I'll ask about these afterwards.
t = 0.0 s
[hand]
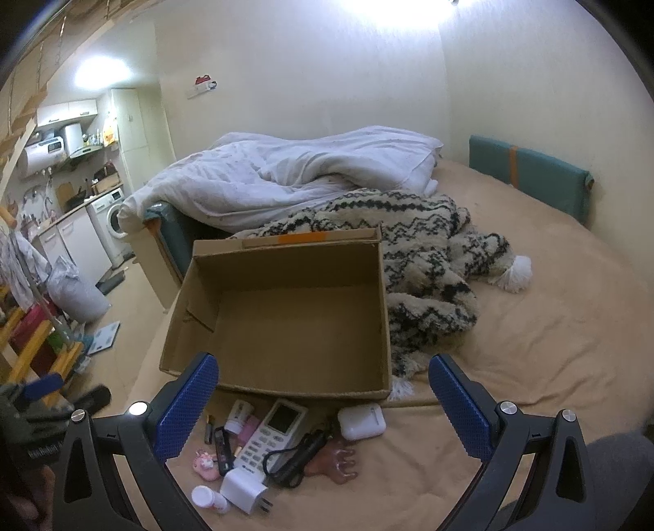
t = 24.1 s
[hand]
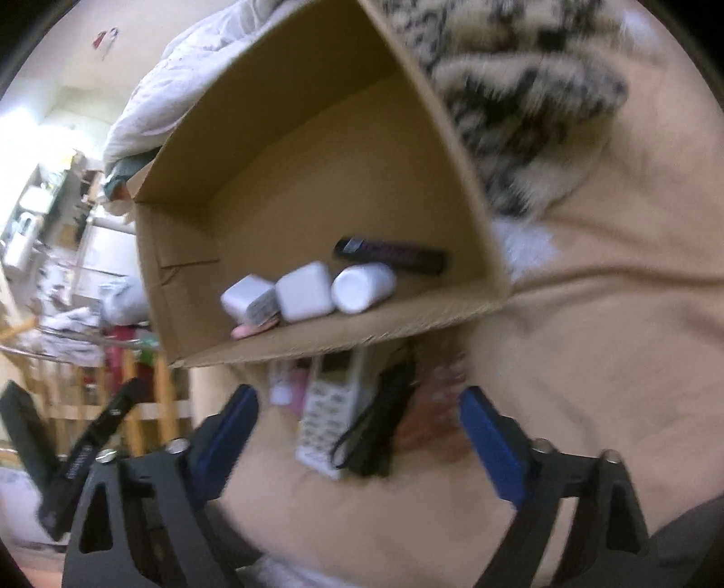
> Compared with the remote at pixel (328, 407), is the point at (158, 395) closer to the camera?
nope
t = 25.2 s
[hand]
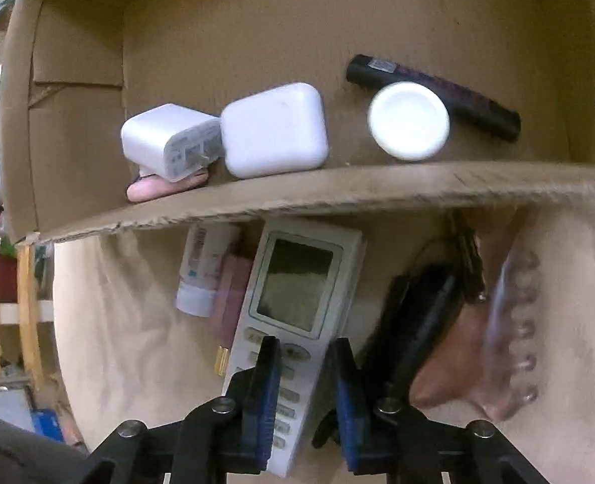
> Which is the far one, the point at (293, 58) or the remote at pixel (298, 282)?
the point at (293, 58)
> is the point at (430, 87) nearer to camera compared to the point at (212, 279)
yep
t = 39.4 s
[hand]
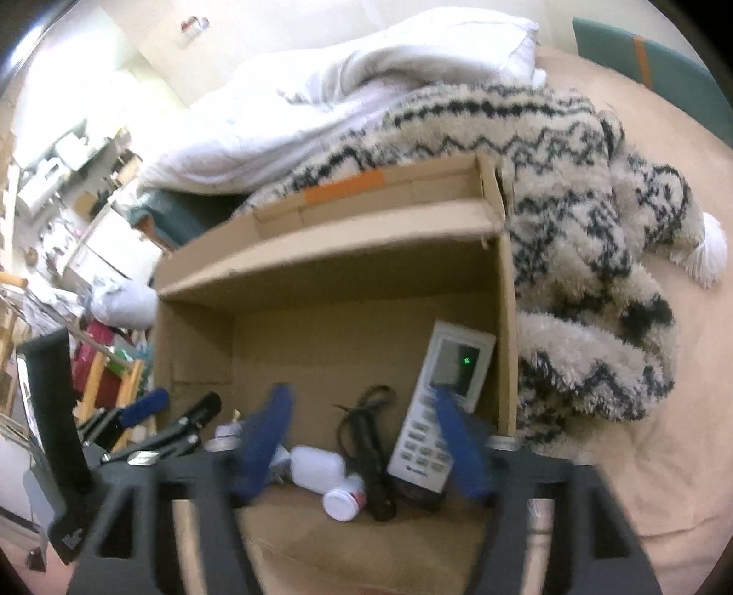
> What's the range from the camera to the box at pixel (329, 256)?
13.9 centimeters
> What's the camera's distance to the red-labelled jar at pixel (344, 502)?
16.1 centimeters
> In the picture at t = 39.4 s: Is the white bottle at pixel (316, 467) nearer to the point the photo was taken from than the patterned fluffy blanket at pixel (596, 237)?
nope
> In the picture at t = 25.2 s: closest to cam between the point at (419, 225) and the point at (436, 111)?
the point at (436, 111)
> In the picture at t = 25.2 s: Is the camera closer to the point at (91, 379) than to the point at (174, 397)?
nope
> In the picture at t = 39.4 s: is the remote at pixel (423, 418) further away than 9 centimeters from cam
yep
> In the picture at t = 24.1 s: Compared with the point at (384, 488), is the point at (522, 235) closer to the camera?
yep
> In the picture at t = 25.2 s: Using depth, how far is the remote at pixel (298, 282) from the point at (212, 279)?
4.2 centimeters
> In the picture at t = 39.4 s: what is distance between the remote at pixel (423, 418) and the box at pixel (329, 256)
12.5 centimeters
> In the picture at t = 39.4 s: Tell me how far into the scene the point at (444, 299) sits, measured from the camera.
21.0 centimeters
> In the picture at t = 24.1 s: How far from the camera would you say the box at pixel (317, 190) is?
21.4 centimeters
